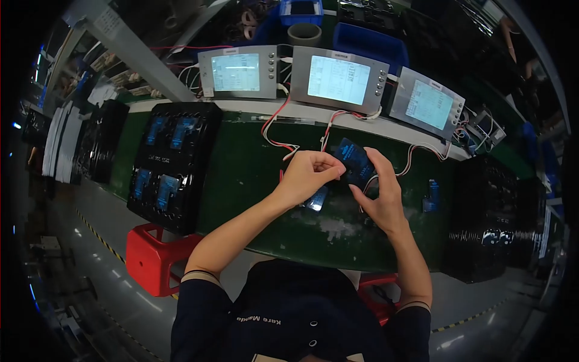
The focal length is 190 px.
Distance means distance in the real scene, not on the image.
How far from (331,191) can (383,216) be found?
0.411 ft

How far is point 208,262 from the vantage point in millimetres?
267

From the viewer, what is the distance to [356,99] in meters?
0.337

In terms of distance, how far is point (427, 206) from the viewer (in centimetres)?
34.4

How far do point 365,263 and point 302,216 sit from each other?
0.172 m

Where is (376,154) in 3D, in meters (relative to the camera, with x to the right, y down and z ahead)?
(0.121, -0.040, 0.255)

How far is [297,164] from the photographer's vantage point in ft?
0.878

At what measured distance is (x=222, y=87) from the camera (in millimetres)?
366

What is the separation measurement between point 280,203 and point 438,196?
0.371 metres

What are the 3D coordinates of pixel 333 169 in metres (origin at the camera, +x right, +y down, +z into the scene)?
(0.059, -0.018, 0.275)

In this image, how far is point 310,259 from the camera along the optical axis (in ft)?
1.160

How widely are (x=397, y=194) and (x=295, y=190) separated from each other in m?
0.157

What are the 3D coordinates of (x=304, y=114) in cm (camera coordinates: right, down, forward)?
(2.2, -15.5, 41.0)

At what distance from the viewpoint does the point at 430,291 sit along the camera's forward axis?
0.265 meters

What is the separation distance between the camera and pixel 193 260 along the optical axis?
278mm

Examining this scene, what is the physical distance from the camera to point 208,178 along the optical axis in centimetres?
38.3
